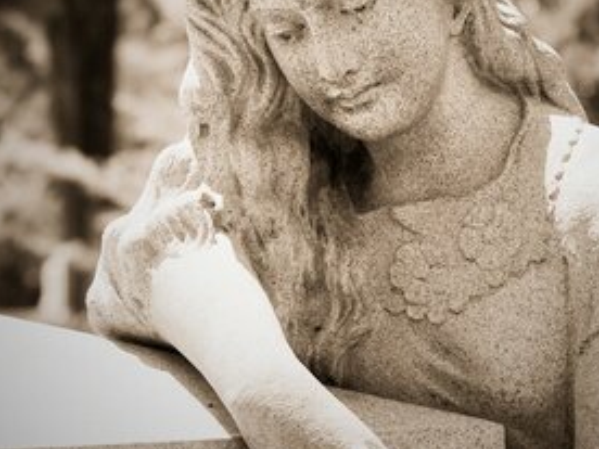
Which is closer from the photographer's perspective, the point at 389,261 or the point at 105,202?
the point at 389,261

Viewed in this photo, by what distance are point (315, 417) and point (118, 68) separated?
7.58 m

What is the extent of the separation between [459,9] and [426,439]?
0.82 meters

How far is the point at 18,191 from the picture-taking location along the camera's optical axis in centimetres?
950

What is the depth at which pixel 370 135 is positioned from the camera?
2795 millimetres

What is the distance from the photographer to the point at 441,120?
296cm

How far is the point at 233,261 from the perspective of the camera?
2.80 meters

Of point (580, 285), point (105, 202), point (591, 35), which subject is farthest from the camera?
point (105, 202)

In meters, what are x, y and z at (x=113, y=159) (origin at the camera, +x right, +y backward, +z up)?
(-1.07, -8.81, 0.38)

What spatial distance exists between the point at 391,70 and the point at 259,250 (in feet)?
1.47

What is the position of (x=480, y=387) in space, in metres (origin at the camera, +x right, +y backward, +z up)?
(0.35, -2.90, -0.31)

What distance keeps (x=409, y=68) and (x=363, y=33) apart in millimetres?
116

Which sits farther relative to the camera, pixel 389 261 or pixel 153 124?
pixel 153 124

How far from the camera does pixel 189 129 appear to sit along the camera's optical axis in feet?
9.76

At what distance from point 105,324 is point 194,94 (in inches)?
20.9

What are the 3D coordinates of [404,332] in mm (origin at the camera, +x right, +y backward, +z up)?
(205, -2953, -211)

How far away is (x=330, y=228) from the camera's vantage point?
3.03 meters

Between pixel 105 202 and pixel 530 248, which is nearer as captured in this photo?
pixel 530 248

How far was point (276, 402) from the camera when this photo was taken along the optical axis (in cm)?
241

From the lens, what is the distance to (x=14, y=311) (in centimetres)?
994

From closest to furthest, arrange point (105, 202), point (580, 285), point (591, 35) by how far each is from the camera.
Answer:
point (580, 285), point (591, 35), point (105, 202)

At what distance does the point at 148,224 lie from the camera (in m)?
2.88

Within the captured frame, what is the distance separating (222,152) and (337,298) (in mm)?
363
